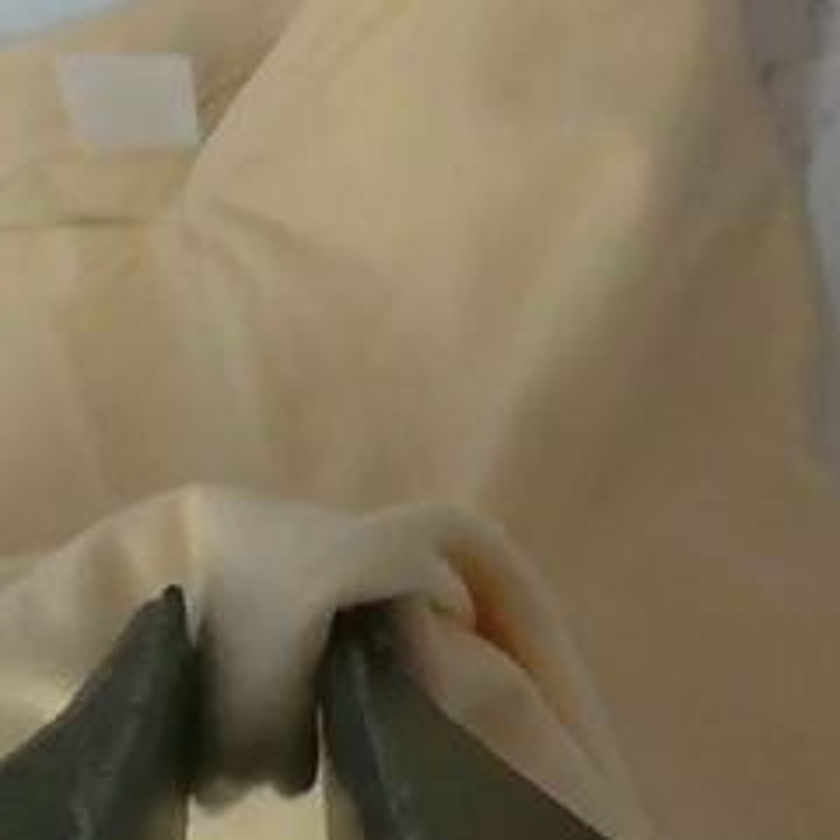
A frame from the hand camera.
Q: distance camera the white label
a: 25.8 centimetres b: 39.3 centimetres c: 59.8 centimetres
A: a
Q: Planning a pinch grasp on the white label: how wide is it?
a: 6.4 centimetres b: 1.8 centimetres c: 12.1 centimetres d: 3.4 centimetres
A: b
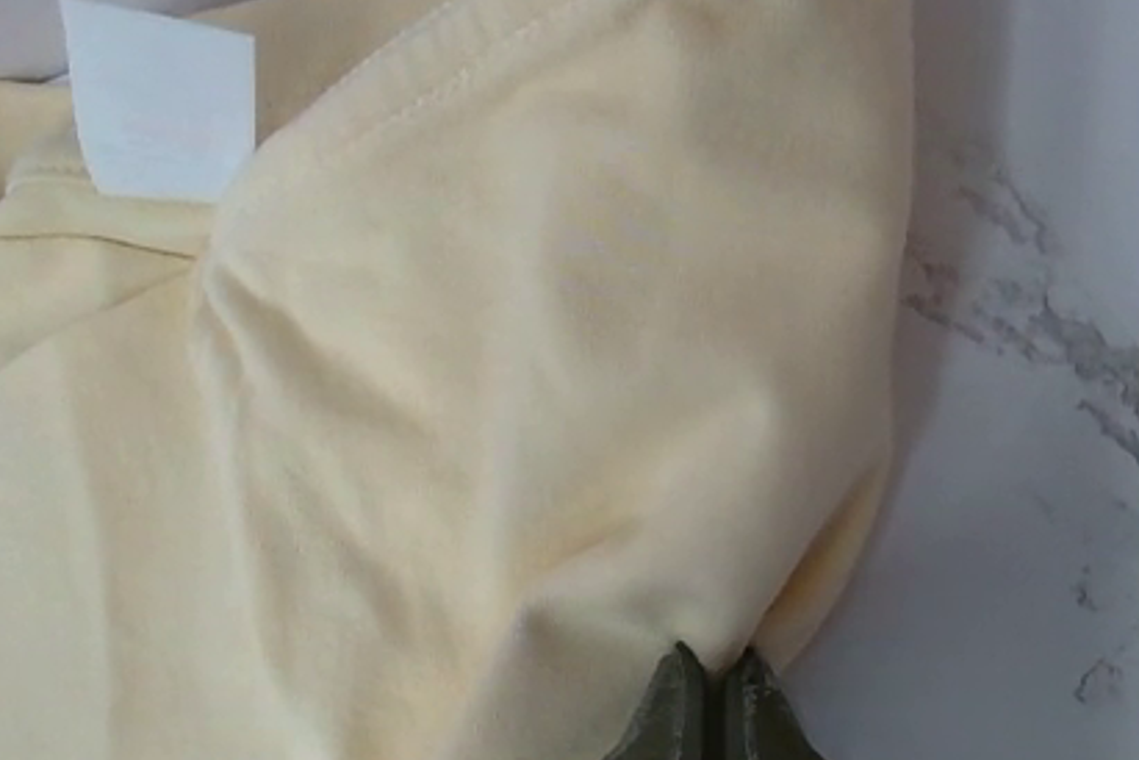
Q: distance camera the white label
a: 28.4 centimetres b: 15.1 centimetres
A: b
